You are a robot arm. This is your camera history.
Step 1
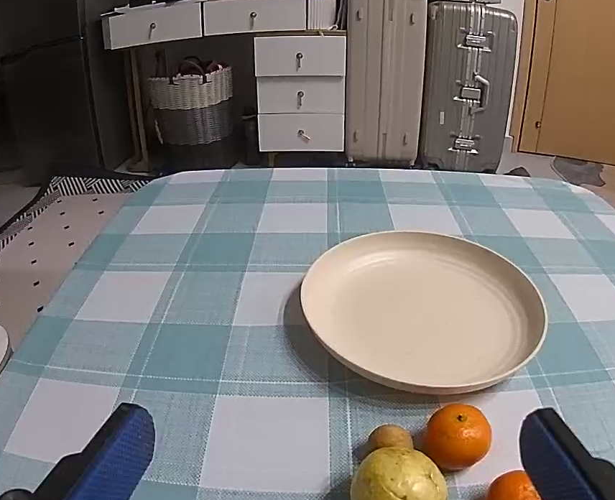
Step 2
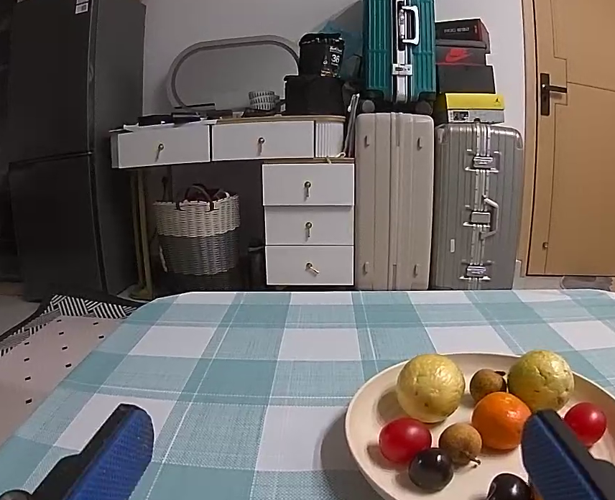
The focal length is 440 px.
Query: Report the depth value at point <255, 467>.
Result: 0.315 m.
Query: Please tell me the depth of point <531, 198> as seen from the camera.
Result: 2.468 m.
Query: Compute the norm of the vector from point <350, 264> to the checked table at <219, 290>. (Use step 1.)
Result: 0.151 m.
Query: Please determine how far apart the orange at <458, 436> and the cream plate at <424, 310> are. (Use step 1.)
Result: 0.184 m.
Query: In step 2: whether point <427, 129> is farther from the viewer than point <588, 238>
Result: No.
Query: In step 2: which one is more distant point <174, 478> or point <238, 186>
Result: Point <238, 186>.
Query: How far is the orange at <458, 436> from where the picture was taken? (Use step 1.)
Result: 0.279 m.
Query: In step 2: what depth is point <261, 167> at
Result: 2.092 m.
